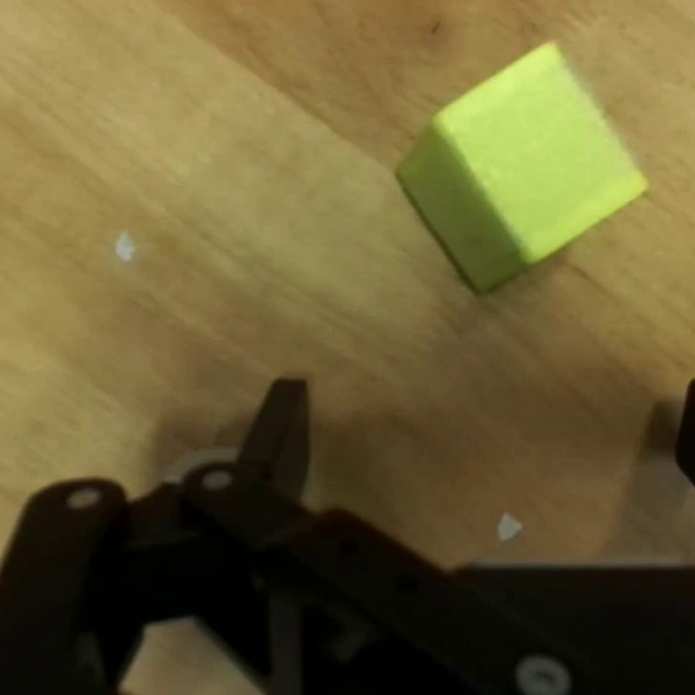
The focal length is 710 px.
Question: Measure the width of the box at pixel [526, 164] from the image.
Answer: I'd put it at 0.043m.

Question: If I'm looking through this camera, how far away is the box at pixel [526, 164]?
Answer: About 0.134m from the camera.

